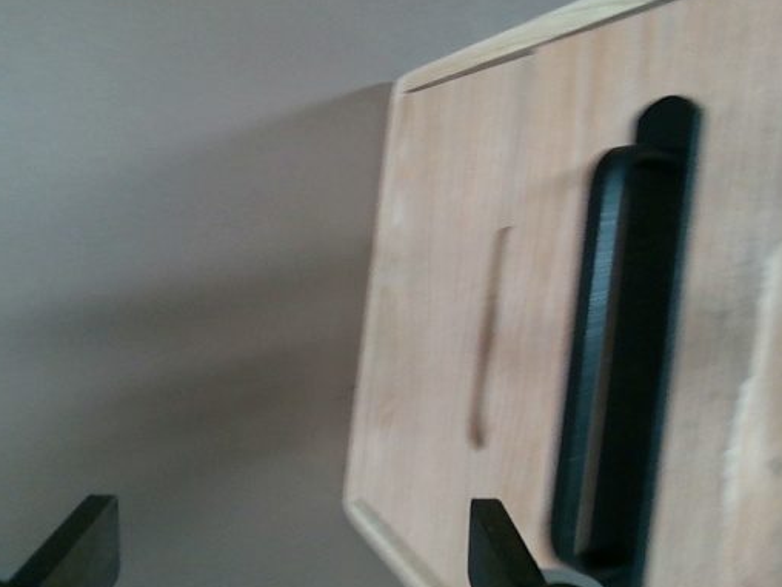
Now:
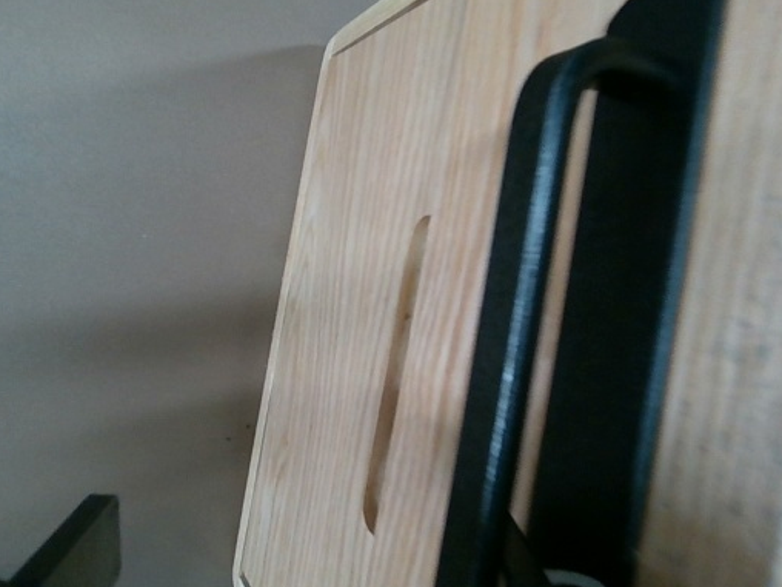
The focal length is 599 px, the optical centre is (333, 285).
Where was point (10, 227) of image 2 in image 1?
[183, 237]
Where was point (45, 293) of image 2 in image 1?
[209, 285]
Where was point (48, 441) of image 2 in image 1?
[217, 395]
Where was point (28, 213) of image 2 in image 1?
[194, 226]
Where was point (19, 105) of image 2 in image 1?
[184, 146]
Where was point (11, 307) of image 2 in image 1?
[187, 297]
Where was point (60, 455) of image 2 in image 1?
[226, 405]
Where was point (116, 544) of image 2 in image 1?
on the gripper
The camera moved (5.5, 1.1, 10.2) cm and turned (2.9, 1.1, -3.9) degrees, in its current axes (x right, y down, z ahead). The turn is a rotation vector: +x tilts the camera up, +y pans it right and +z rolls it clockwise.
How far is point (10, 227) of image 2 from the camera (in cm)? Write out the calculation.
Same point in image 1: (183, 237)
Lens distortion: small
Corrected for the turn = (183, 237) rotated by (-2.9, -1.1, 3.9) degrees = (174, 257)
Shift in x = 174 - 10 = 164 px
Pixels from centre = 174 - 333 = -159 px
Depth = (focal length × move right - pixels from centre × move ahead) / shift = (599 × 5.5 - (-159) × 10.2) / 164 = (3294.5 - (-1621.8)) / 164 = 4916.3 / 164 = 30.0 cm
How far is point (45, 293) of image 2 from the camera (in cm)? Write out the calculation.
Same point in image 1: (209, 285)
Lens distortion: small
Corrected for the turn = (209, 285) rotated by (-2.9, -1.1, 3.9) degrees = (196, 307)
Shift in x = 196 - 45 = 151 px
Pixels from centre = 196 - 333 = -137 px
Depth = (focal length × move right - pixels from centre × move ahead) / shift = (599 × 5.5 - (-137) × 10.2) / 151 = (3294.5 - (-1397.4)) / 151 = 4691.9 / 151 = 31.1 cm
